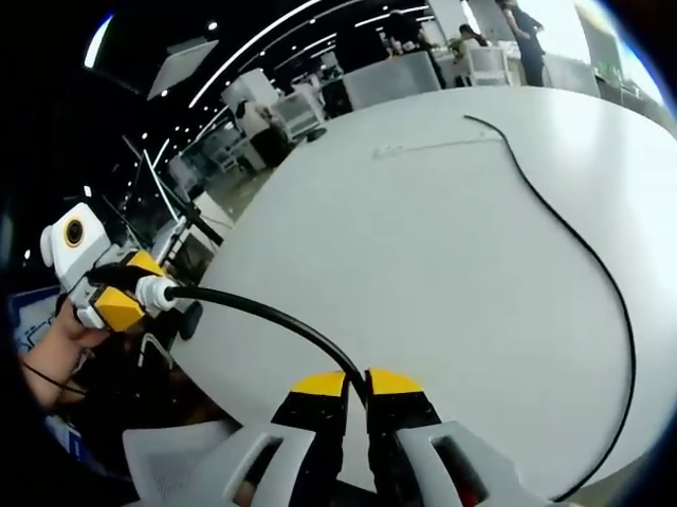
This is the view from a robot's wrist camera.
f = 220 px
what is distance of the spot at (388, 149) to the camera
(in m) A rough figure will do. Leave out the unit. 0.49
what is distance of the spot at (386, 294) to the camera
(in m) A rough figure will do. Leave out the unit. 0.26
what is distance of the spot at (367, 168) to the camera
(in m) A rough figure will do. Leave out the unit. 0.47
what is distance of the spot at (290, 127) to the camera
(in m) A rough figure will do. Leave out the unit. 2.34
what is distance of the spot at (537, 290) to the camera
(in m) A rough figure will do. Leave out the unit. 0.17
what is distance of the spot at (307, 154) to the camera
(in m) A rough figure will do. Leave out the unit. 0.75
How far into the scene is the spot at (370, 260), counting from the camera? (in m) A rough figure will do. Leave out the unit. 0.30
